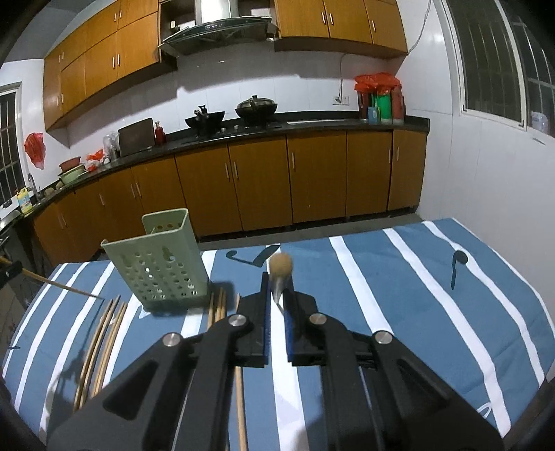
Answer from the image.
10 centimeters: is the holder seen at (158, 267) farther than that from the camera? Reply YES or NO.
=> YES
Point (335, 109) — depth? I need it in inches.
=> It's about 67.6 inches away.
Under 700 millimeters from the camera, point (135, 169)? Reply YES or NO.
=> NO
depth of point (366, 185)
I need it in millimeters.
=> Around 1508 millimeters.
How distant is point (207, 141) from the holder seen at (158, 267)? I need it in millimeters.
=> Straight line: 1207 millimeters.
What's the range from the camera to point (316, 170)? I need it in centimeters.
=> I'd say 142.9 centimeters.
